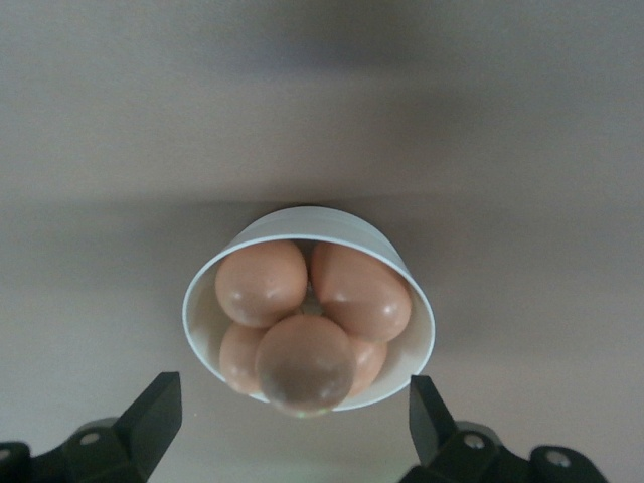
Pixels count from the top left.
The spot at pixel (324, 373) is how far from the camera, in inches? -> Looks like 6.5 in.
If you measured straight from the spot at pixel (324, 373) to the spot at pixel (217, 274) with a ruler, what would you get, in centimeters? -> About 6.4 cm, straight-line.
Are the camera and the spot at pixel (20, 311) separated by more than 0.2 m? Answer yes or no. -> Yes
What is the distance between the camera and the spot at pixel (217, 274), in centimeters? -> 17.5 cm.
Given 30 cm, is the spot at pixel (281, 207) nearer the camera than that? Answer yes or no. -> Yes
